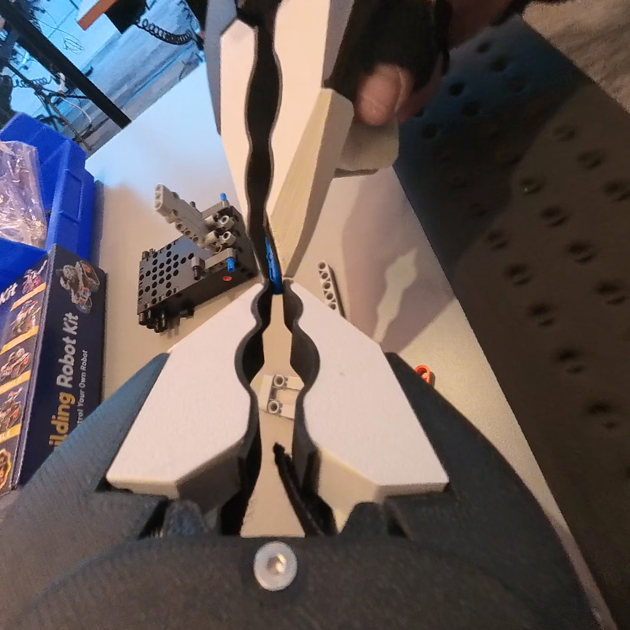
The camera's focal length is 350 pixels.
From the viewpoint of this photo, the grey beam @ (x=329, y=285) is 23 cm away.
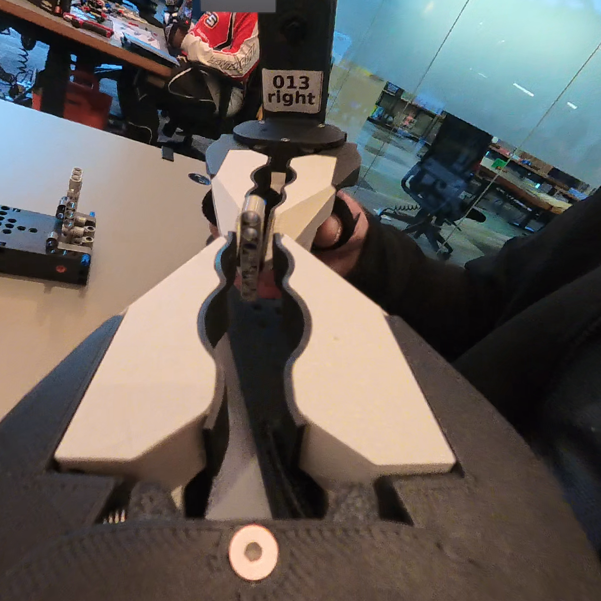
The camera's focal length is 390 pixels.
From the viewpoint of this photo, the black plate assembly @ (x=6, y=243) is 26 cm away.
